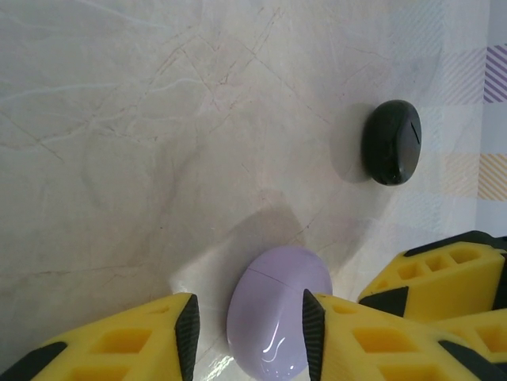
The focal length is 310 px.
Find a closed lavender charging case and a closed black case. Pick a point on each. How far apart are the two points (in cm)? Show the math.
Closed lavender charging case: at (277, 313), depth ≈ 10.0 cm
Closed black case: at (392, 142), depth ≈ 16.4 cm
Gap across the image ≈ 9.3 cm
Depth gap = 16.4 − 10.0 = 6.4 cm
Straight-line distance = √(gap across the image² + depth gap²) = √(9.3² + 6.4²) = 11.3 cm
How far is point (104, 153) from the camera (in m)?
0.075
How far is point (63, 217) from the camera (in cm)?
7.0
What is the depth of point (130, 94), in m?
0.078
